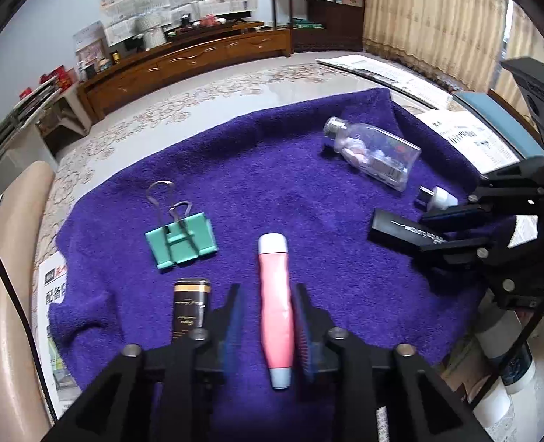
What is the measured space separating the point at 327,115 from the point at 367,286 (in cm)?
16.5

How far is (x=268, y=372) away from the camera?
101 millimetres

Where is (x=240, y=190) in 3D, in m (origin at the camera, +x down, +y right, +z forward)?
(-0.023, -0.024, 0.173)

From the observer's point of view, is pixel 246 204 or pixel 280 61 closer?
pixel 246 204

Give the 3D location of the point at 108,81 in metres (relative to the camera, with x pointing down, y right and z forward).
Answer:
(-1.085, -1.223, 1.134)

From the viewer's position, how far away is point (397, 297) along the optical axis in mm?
120

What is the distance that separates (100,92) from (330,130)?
191.6cm

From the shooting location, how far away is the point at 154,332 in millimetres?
113

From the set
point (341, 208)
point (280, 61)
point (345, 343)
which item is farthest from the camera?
point (280, 61)

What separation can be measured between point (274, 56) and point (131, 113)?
52.33 inches

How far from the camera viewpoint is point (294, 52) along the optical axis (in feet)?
5.799

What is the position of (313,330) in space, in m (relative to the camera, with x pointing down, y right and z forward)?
(0.042, 0.016, 0.080)

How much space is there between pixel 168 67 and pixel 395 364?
1.984 meters

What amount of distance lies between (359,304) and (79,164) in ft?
1.269

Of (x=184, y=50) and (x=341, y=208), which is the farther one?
(x=184, y=50)

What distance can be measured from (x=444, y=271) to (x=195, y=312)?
0.548 ft

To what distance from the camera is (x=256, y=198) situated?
0.168 metres

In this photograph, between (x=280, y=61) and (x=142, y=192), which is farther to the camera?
(x=280, y=61)

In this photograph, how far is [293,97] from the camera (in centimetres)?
27.8

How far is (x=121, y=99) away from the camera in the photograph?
1310mm

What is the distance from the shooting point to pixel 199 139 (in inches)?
6.67

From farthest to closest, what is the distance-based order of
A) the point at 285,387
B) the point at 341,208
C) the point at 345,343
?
the point at 341,208
the point at 285,387
the point at 345,343

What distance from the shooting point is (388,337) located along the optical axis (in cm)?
10.6
